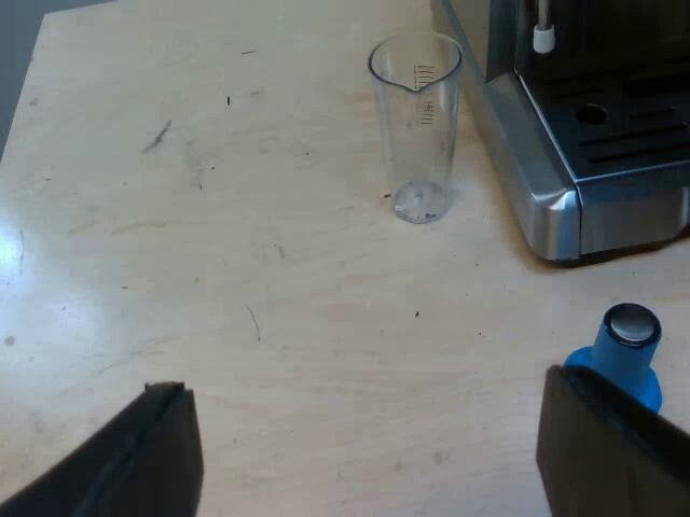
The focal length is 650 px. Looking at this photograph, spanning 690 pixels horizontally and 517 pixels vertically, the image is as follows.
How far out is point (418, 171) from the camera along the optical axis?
407 mm

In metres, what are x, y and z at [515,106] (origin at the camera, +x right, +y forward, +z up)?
(0.104, 0.424, 0.109)

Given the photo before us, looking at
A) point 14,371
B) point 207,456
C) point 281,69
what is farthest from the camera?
point 281,69

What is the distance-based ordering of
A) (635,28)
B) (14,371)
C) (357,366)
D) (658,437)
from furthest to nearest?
(635,28), (14,371), (357,366), (658,437)

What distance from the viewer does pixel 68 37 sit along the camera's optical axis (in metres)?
0.65

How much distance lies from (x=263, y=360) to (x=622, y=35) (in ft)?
1.04

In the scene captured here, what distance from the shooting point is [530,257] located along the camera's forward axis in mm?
414

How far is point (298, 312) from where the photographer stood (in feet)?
1.34

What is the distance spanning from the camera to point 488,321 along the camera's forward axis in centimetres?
38.8

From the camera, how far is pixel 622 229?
1.247ft

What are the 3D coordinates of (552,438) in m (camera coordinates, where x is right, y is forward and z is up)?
(0.035, 0.115, -0.029)

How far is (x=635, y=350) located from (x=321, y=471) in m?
0.17

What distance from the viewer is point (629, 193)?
14.50 inches

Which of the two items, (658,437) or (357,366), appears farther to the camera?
(357,366)

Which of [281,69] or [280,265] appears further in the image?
[281,69]

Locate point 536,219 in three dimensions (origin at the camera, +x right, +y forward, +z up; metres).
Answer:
(0.106, 0.381, 0.032)

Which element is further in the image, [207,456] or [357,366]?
[357,366]

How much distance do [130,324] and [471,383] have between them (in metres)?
0.21

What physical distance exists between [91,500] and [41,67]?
2.107ft

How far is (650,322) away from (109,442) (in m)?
0.26

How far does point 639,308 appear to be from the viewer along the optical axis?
0.30 meters

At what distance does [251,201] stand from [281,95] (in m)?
0.12

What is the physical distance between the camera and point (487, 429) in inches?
13.61
